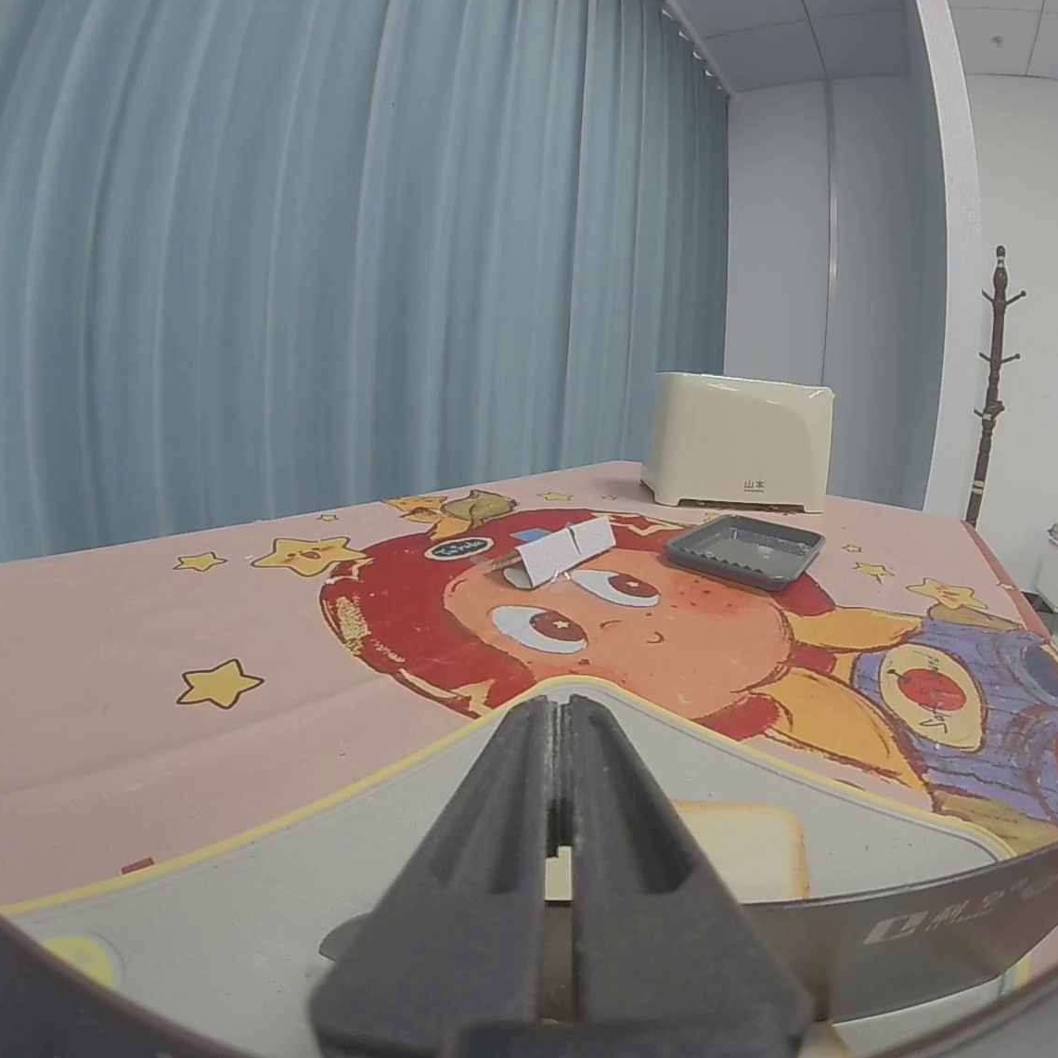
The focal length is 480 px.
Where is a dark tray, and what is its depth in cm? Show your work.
Position in the image: (781, 551)
Opposite edges: (686, 533), (807, 566)
Size in pixels = √((807 − 686)² + (566 − 533)²) = 125 px
True size ≈ 10.7 cm
Depth = focal length × true size / size in pixels = 480 × 10.7 / 125 = 41.1 cm
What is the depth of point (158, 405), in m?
0.674
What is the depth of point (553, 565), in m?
0.332
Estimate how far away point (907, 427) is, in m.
2.129
